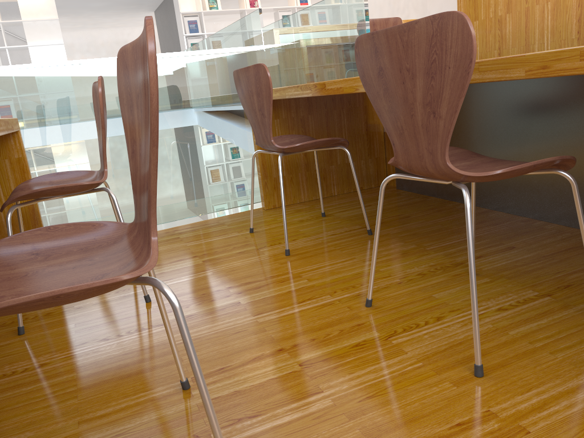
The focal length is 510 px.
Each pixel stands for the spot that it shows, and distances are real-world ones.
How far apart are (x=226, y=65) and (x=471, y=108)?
3.84 feet

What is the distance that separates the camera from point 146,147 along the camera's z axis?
694 mm

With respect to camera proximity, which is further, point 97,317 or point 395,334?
point 97,317

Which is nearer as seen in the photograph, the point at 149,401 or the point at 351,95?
the point at 149,401

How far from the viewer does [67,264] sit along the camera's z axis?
789 millimetres

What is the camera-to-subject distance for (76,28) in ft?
34.5

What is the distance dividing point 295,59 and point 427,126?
1.76 m

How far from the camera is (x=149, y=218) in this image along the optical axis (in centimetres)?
70

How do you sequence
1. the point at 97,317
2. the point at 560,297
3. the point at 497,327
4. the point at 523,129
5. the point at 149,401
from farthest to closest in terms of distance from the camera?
the point at 523,129 > the point at 97,317 > the point at 560,297 > the point at 497,327 > the point at 149,401

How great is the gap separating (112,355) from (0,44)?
9.46 metres

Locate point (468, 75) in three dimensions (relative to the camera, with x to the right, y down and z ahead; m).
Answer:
(0.31, -0.25, 0.90)

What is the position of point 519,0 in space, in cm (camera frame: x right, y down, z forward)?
(95, -91, 210)

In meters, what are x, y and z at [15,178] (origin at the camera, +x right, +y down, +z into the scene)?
(-1.10, -0.16, 2.02)

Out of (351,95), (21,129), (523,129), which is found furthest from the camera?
(351,95)

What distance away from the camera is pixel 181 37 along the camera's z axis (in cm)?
806

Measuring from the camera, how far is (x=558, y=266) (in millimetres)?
1490

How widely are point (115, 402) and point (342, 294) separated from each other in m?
0.68

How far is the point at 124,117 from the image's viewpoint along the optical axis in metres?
0.89

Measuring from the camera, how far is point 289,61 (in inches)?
104

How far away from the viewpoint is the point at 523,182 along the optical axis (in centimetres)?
198

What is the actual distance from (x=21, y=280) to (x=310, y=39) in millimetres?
3053

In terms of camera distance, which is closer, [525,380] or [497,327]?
[525,380]

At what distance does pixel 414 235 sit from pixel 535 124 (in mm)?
599
